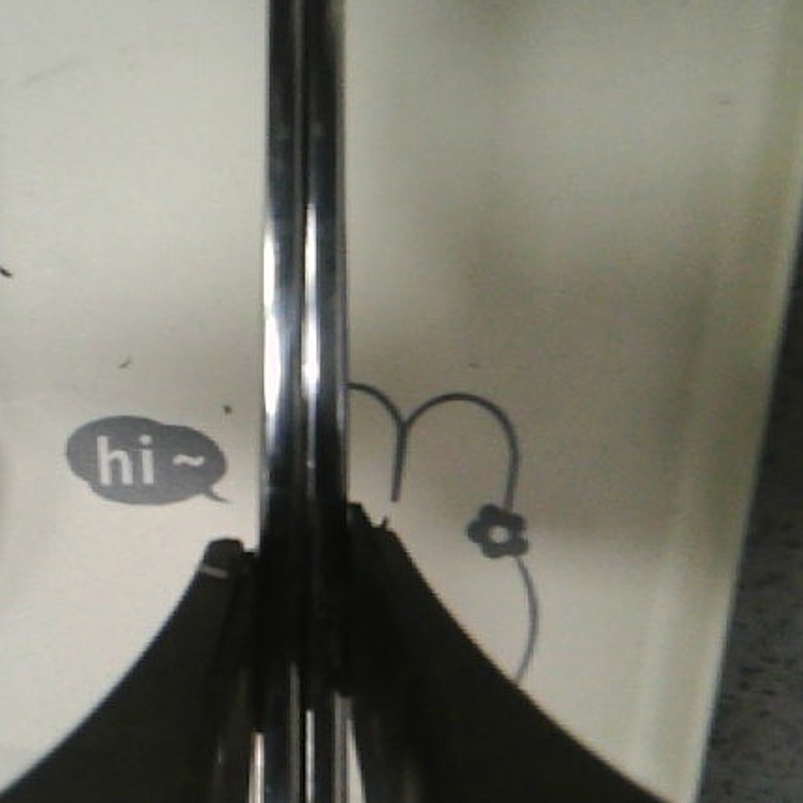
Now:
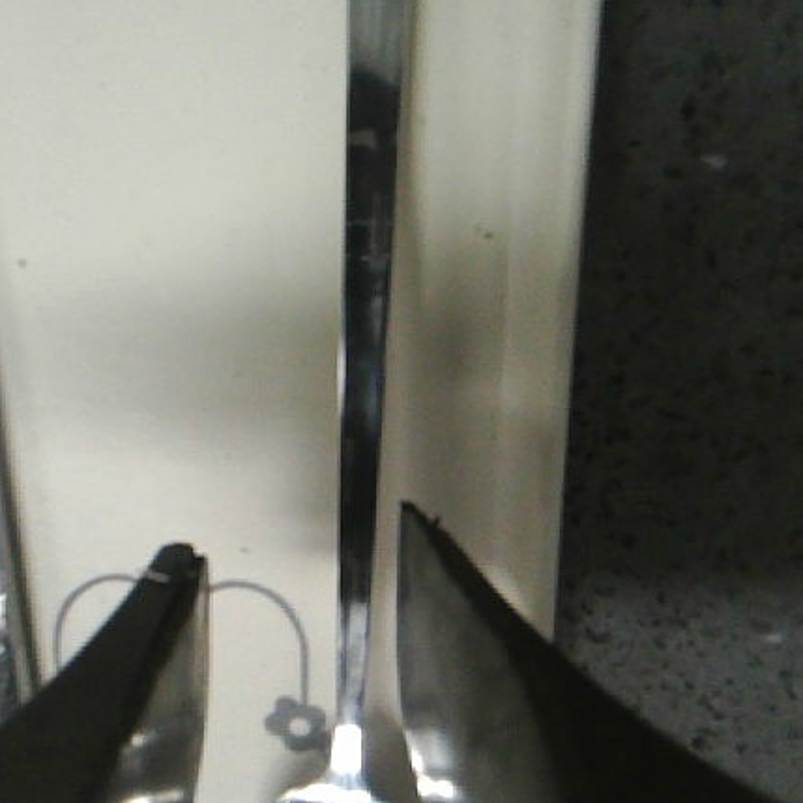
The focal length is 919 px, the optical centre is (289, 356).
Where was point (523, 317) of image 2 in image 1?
[755, 171]
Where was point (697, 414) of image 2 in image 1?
out of view
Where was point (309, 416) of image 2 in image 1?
[555, 248]
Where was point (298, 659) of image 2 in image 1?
[506, 472]
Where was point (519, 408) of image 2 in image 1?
[738, 252]
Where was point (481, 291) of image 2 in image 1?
[721, 148]
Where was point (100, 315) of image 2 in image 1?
[383, 140]
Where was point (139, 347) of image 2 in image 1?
[413, 173]
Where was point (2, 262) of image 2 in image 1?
hidden
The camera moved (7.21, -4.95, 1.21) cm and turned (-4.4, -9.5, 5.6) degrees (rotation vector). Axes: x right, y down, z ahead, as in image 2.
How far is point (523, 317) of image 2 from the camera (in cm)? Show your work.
Same point in image 1: (755, 171)
Lens distortion: small
Corrected for the turn = (755, 171) rotated by (4.4, 9.5, -5.6) degrees = (952, 13)
Disparity in x = 952 - 523 = 429 px
Pixels from centre = 952 - 289 = 663 px
Depth = (focal length * move right - pixels from centre * move ahead) / disparity = (919 * 7.21 - 663 * 1.21) / 429 = (6625.99 - 802.23) / 429 = 5823.76 / 429 = 13.6 cm
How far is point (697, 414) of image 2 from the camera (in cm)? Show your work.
Same point in image 1: out of view, so can't triangulate
Depth by eye ~ 14.0 cm
